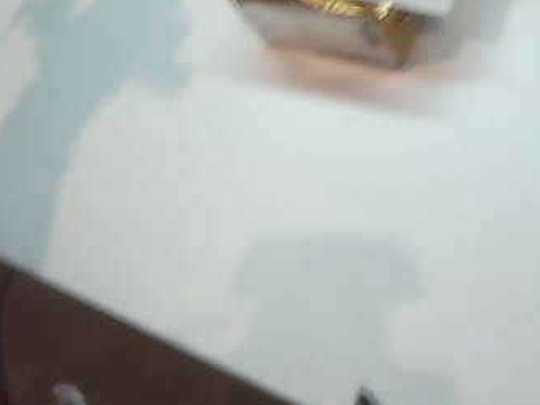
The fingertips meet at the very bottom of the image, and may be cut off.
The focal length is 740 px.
How much further along its pointing direction must the tool tip go to reach the level of the box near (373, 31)? I need it in inches. Digits only.
Answer:
11.1
teleop check: sideways distance from claw to the box? I need it in inches. Digits only. Count right as positive.
Answer:
1.7
